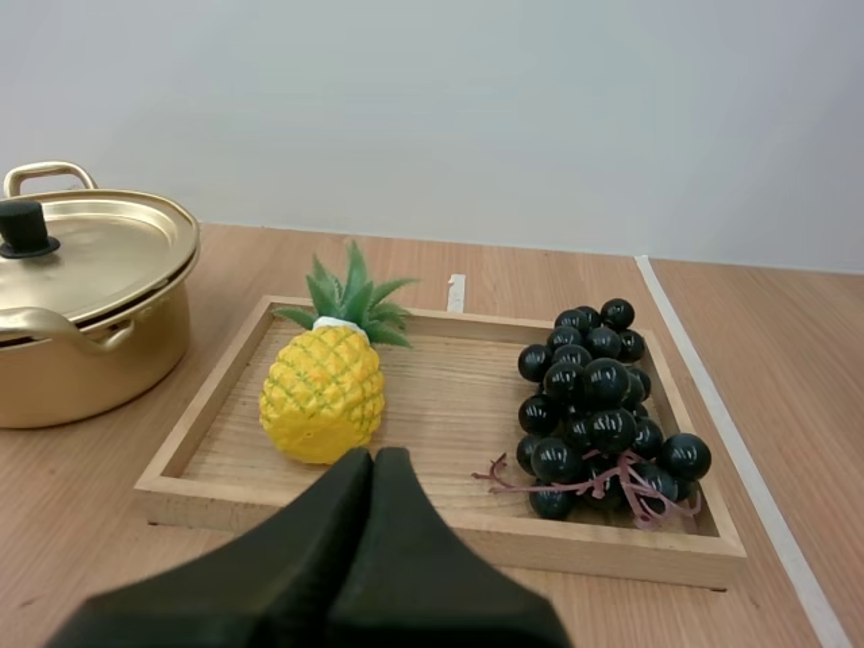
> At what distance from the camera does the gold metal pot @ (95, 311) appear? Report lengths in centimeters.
24.6
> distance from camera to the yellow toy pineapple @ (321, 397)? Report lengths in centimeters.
22.8
